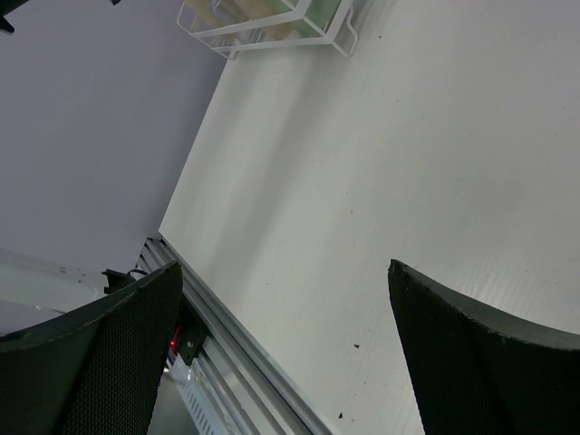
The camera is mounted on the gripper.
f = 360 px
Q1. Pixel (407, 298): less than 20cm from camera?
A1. yes

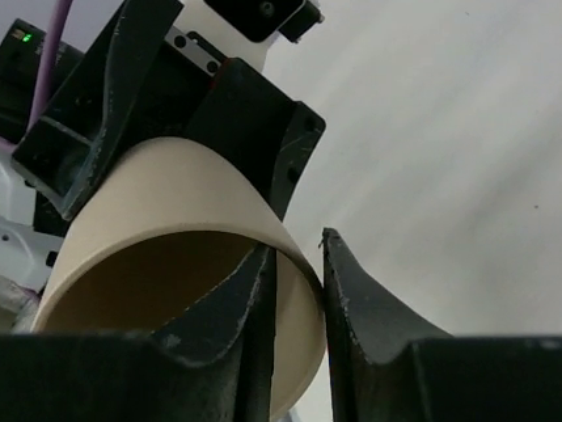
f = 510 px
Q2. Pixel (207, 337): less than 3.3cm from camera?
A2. no

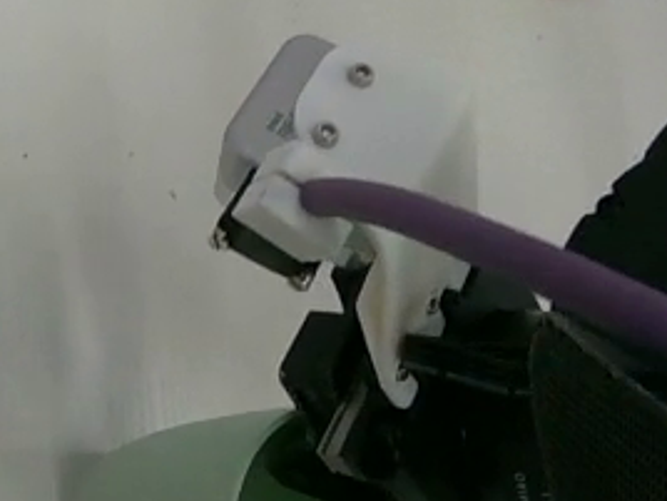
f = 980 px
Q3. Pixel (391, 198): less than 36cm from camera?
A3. yes

